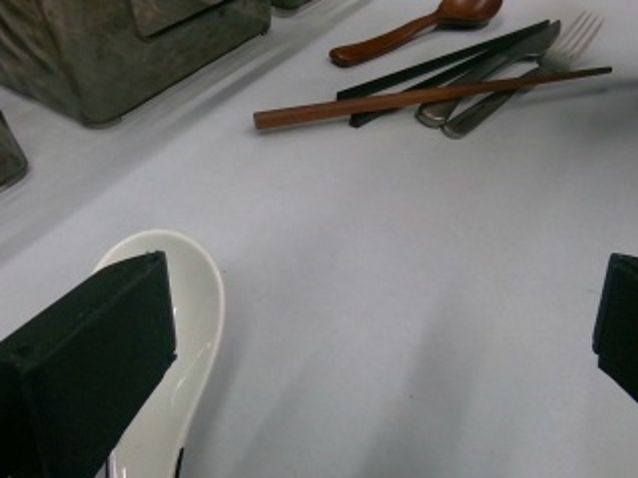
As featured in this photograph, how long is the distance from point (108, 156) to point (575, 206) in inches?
8.91

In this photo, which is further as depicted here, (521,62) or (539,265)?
(521,62)

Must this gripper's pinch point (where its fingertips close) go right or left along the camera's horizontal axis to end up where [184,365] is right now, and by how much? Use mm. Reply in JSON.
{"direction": "left", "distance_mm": 57}

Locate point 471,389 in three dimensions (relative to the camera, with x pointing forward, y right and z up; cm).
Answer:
(14.5, 5.2, -5.2)

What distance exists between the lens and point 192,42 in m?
0.238

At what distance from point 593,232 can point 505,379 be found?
9.8cm

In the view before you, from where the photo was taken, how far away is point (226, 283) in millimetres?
165

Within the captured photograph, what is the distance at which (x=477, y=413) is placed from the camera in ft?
0.459

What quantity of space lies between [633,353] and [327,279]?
11.1 cm

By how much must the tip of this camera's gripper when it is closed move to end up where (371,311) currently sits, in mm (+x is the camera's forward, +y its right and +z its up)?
(49, 3, -20)

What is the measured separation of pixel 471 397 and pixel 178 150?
166 mm

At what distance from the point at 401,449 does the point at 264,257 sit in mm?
85

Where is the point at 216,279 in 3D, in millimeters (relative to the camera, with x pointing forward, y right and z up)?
(144, -33, -13)

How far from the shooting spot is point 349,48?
0.909 feet

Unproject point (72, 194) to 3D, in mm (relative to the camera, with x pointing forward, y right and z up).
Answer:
(187, -103, 19)

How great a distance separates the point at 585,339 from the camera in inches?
6.34

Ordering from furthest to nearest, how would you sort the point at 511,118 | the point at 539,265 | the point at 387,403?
1. the point at 511,118
2. the point at 539,265
3. the point at 387,403

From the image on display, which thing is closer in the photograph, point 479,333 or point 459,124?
point 479,333

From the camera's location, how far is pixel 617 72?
307 mm

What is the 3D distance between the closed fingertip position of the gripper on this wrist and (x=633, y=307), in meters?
0.056

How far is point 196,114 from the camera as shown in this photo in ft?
0.753

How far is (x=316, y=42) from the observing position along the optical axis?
293mm

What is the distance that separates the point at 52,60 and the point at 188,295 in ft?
0.424

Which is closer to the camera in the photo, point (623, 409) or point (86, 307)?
point (86, 307)

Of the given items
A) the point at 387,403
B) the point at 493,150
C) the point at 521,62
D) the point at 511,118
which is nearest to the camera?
the point at 387,403

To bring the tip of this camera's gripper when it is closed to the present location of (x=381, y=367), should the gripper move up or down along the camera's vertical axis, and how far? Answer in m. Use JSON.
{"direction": "down", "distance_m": 0.037}

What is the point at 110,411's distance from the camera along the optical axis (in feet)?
0.226
